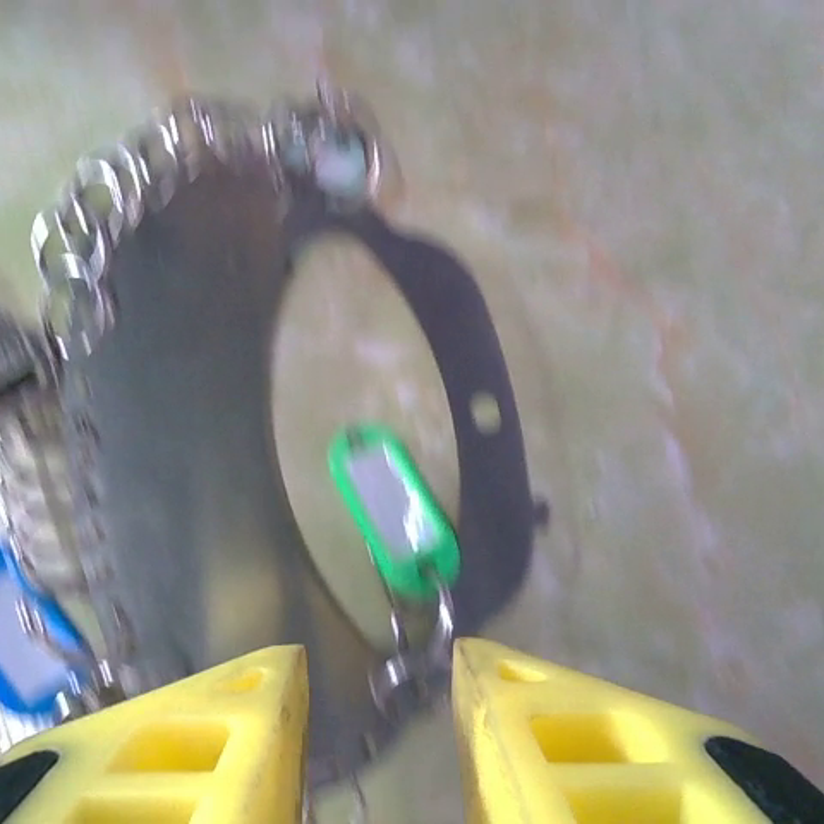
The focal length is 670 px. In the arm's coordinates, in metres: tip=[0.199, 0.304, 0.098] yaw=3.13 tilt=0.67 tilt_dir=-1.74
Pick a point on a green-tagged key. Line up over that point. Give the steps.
Green-tagged key: pixel (395, 503)
Where the gripper would land: (340, 624)
Offset right in the picture ≈ 0.016 m
Offset up in the picture ≈ 0.031 m
Picture right, in the arm's axes = (cos(yaw), sin(yaw)) = (cos(3.13), sin(3.13)) = (-1.000, 0.012)
Picture up, in the arm's axes = (-sin(yaw), cos(yaw)) = (-0.012, -1.000)
Move = offset right × picture right + offset up × picture up = 0.016 × (-1.000, 0.012) + 0.031 × (-0.012, -1.000) = (-0.016, -0.031) m
New position = tip + move = (0.199, 0.304) + (-0.016, -0.031) = (0.183, 0.273) m
Length of the move = √((-0.016)² + (-0.031)²) = 0.035 m
Lined up before moving (within 0.02 m)? 0.035 ≥ 0.02, so no
